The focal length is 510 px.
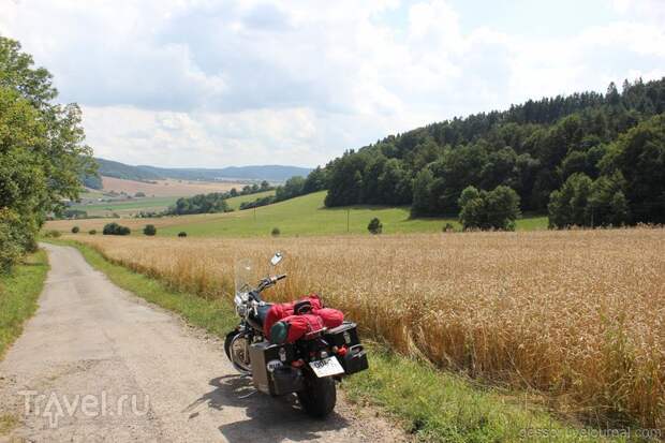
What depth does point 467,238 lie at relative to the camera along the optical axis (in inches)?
1272

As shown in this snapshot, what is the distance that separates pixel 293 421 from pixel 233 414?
0.79m

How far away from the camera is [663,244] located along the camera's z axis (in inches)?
739

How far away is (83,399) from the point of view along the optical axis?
681cm

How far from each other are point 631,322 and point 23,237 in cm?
3176

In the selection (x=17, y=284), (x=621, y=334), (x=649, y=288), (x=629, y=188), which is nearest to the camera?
(x=621, y=334)

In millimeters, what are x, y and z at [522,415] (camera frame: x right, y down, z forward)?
(1977, 2016, 5328)

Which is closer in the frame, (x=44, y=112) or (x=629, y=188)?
(x=44, y=112)

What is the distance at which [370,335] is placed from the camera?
9023mm

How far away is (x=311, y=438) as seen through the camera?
5434 millimetres

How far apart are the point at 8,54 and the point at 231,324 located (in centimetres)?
2752

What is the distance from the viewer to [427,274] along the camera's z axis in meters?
10.9

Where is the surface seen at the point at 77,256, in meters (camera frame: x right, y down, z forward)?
(-22.50, 3.13, 45.31)

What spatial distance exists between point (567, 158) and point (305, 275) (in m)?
77.1

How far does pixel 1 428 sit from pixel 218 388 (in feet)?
8.44

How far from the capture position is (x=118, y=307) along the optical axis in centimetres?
1594

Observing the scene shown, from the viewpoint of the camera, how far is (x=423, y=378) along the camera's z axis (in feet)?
22.1

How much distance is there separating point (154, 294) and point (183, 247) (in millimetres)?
13745

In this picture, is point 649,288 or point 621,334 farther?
point 649,288

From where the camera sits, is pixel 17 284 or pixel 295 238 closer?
pixel 17 284

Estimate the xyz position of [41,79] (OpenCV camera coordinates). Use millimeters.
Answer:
(-19407, -9436, 34188)

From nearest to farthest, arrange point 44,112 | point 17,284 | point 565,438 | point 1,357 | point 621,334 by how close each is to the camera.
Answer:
point 565,438 < point 621,334 < point 1,357 < point 17,284 < point 44,112

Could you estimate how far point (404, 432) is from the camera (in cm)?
544
